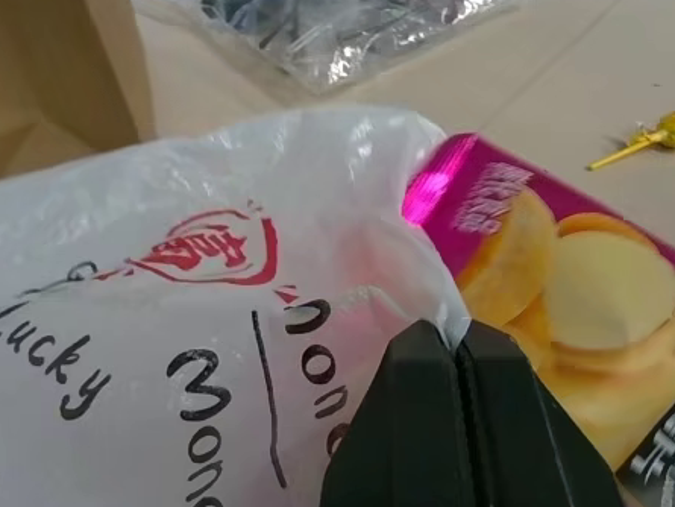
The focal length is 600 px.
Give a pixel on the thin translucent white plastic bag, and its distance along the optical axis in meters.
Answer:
(123,383), 0.109 meters

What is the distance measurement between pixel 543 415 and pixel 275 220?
0.095m

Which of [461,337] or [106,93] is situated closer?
[461,337]

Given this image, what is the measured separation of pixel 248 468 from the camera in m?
0.095

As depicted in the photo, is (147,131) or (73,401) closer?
(73,401)

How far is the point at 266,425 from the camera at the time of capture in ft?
0.324

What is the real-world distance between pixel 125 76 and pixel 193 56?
0.536ft

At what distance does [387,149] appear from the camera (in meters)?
0.154

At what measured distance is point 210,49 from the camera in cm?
47.6

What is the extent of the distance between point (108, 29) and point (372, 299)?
0.248 meters

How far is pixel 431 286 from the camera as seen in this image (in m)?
0.094

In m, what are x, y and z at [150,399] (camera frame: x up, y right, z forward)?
(-0.026, -0.033, 0.106)

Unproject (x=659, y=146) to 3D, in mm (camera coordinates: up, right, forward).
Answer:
(72, 214, 387)

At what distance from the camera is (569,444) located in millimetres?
63

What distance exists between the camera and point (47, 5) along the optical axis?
280mm

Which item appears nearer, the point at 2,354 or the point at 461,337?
the point at 461,337

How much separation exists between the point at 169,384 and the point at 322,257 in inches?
1.62

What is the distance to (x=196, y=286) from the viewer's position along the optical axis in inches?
5.21
